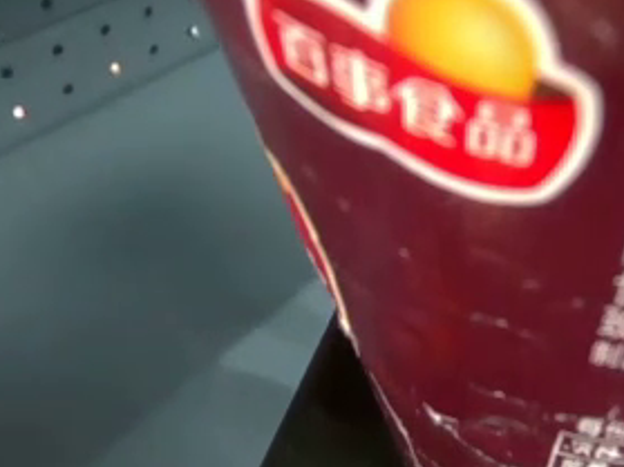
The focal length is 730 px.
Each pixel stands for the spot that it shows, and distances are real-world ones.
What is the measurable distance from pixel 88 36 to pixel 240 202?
0.330 feet

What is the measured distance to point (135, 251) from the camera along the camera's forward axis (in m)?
0.34

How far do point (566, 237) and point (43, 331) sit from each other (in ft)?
0.97

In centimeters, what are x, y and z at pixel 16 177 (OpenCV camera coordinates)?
(-12.7, -2.5, 35.6)

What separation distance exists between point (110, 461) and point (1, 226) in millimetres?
118

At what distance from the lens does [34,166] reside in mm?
362

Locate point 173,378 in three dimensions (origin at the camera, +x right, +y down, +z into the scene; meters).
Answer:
(-0.052, 0.056, 0.301)

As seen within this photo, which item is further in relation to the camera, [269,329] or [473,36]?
[269,329]

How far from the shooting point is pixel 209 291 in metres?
0.33

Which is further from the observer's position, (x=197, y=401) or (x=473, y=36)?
(x=197, y=401)

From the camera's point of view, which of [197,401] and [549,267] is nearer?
[549,267]

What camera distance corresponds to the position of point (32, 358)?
0.987ft

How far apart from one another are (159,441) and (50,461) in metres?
0.04

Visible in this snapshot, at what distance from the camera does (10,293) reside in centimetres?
31.8

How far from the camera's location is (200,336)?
31.5 centimetres

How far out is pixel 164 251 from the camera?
1.115 ft

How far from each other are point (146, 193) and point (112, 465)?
131mm

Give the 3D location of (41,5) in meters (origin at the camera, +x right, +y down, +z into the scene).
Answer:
(-0.110, -0.095, 0.335)

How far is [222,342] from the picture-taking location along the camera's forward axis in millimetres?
314

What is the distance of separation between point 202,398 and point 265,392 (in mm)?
24

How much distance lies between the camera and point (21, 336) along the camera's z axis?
0.31 m
